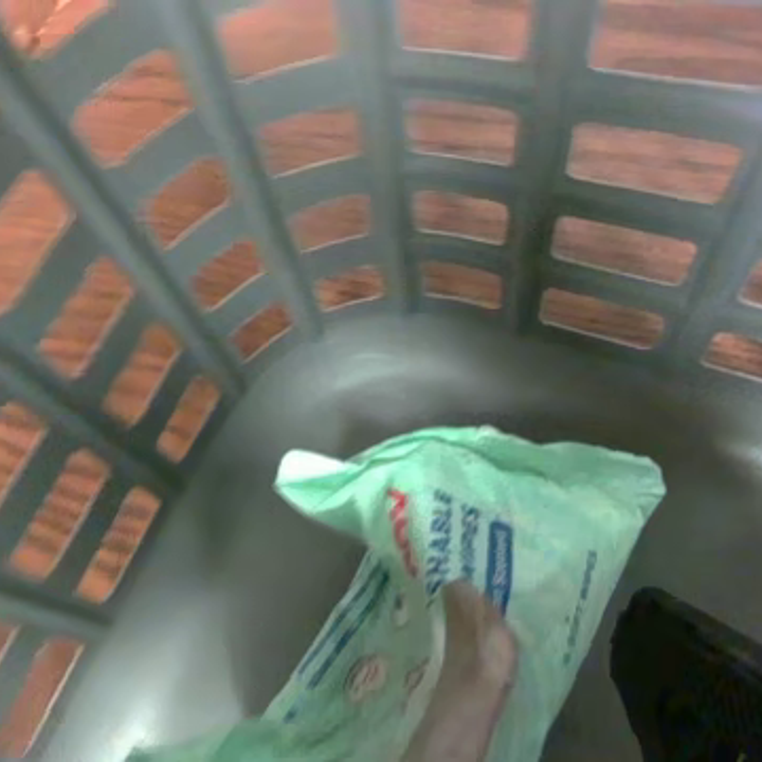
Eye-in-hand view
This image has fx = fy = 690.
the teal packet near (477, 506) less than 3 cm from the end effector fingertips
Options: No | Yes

No

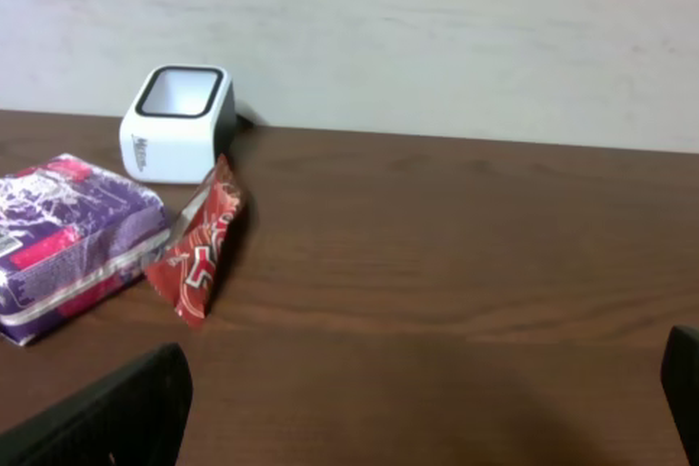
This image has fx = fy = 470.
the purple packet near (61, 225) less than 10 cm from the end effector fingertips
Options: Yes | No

No

